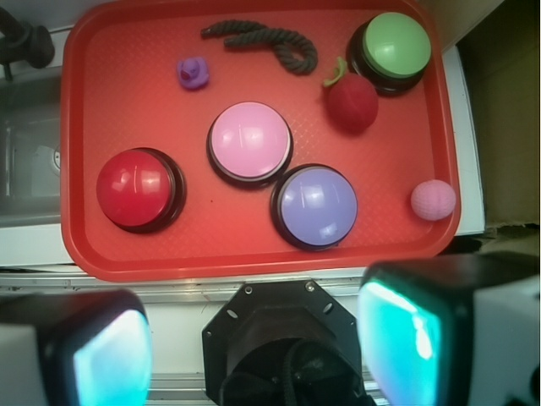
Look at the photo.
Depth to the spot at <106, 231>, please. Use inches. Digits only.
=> 11.1
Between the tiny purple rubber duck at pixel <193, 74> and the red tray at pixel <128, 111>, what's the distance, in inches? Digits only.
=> 3.2
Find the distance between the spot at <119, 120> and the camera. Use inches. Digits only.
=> 11.4
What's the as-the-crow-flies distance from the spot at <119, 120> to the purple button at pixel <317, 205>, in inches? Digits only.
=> 8.8
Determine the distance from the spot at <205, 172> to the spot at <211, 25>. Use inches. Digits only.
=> 6.3
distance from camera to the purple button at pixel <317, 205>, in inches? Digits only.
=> 10.2
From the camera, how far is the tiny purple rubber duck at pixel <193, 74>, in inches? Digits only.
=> 11.0
